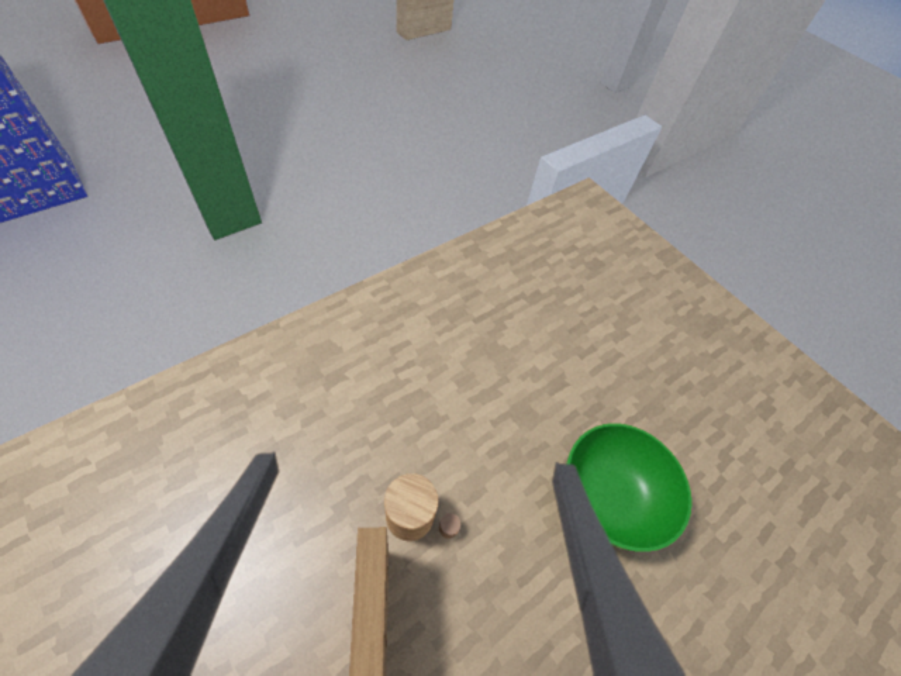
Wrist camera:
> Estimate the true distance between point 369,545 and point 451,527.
4.7 in
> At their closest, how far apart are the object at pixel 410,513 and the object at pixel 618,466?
5.0 in
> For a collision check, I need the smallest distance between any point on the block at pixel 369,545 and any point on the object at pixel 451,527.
2.0 in
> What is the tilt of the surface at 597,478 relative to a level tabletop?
2°
